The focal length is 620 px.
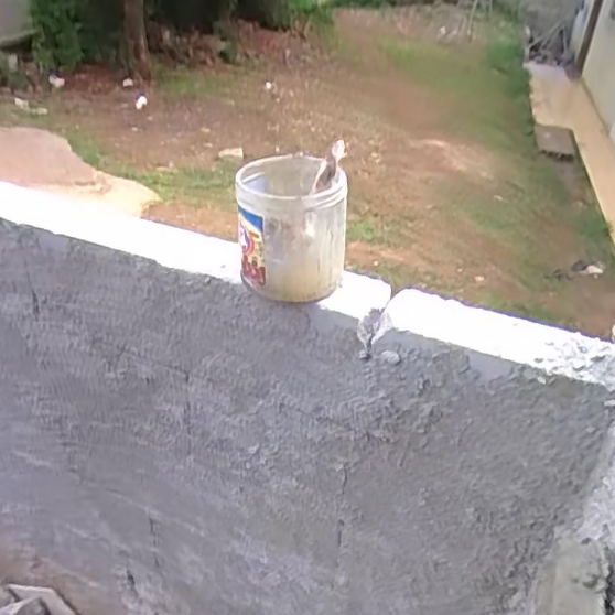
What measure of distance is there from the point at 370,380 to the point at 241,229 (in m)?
0.268

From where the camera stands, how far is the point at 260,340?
2.918 ft

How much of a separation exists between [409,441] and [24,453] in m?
0.914

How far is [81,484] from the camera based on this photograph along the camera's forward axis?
4.265ft

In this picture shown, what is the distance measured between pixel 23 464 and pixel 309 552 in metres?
0.704

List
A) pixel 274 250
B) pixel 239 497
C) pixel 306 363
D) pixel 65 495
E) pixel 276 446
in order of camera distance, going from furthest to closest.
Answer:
1. pixel 65 495
2. pixel 239 497
3. pixel 276 446
4. pixel 306 363
5. pixel 274 250

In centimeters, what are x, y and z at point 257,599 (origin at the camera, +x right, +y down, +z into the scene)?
(-10.0, 58.2, 123.0)

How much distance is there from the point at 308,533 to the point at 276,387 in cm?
31.4

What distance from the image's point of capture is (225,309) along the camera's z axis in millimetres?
892

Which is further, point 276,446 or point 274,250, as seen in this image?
point 276,446

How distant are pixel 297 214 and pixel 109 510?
87.0 cm

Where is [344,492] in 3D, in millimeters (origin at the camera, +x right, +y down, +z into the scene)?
(58, 292, 975)

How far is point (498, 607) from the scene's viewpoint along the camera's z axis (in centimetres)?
94.2

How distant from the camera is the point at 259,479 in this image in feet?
3.449

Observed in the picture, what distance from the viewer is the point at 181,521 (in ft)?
4.024

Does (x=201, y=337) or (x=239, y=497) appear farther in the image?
(x=239, y=497)

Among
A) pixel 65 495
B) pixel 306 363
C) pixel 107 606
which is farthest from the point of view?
pixel 107 606

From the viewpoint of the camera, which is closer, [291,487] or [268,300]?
[268,300]

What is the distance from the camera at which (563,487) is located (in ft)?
2.617

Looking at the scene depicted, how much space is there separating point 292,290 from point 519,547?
1.609 ft

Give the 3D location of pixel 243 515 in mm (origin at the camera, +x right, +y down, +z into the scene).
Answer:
(-118, 380, 1127)

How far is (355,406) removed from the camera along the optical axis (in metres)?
0.873

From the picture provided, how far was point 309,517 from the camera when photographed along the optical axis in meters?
1.039
